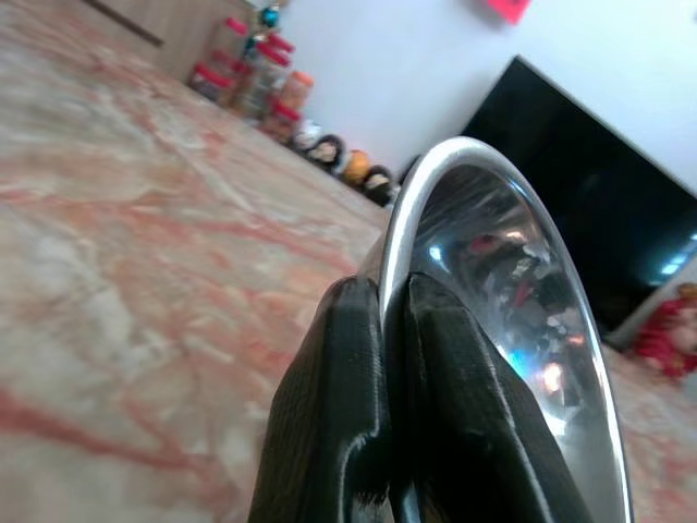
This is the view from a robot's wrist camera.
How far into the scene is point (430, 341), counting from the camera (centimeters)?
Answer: 7.0 cm
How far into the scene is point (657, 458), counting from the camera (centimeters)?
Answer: 59.9 cm
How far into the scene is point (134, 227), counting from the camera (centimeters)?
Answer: 35.5 cm
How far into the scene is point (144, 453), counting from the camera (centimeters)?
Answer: 20.2 cm
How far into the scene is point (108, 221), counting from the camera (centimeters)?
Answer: 34.0 cm
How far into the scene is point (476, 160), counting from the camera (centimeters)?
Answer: 14.5 cm
